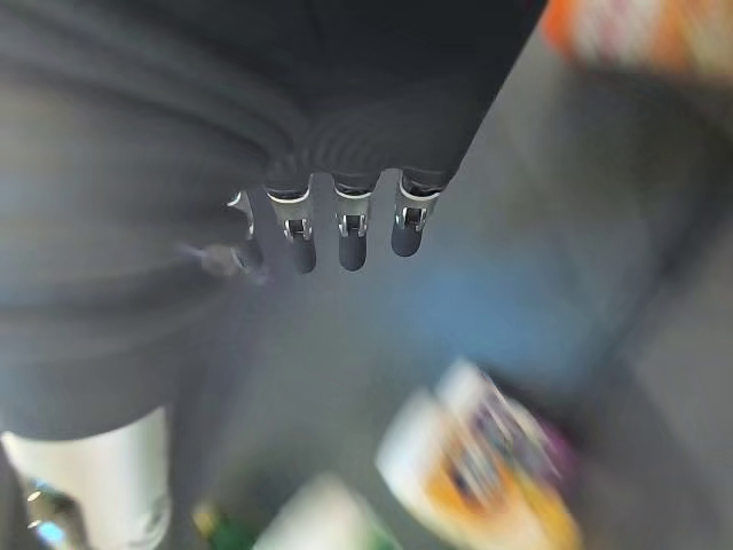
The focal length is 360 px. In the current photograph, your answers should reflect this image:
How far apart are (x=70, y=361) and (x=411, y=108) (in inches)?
3.72

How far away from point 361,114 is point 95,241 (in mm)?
53

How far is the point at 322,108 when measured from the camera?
68mm

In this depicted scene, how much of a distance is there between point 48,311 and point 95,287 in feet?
0.040

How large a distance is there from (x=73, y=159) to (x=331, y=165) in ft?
0.166

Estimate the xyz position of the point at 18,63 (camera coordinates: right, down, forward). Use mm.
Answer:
(-39, -27, 42)

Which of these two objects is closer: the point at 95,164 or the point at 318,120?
the point at 95,164

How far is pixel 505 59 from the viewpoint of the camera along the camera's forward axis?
62 mm

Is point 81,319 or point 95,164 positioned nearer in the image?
point 95,164

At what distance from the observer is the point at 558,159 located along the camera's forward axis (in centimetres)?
29.3

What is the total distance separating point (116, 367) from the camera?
0.091 metres

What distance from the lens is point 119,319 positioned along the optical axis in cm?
8.2

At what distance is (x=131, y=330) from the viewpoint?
8.6cm

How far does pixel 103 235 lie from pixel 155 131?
2.1 centimetres

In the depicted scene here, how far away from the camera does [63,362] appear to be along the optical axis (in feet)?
0.276

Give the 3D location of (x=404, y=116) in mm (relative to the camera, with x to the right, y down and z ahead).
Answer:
(11, -36, 74)

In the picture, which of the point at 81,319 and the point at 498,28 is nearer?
the point at 498,28

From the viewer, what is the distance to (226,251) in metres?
0.092

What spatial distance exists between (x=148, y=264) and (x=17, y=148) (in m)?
0.029

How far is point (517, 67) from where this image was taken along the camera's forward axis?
290 millimetres

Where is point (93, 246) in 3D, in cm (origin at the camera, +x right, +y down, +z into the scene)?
(-4.4, -0.8, 6.3)
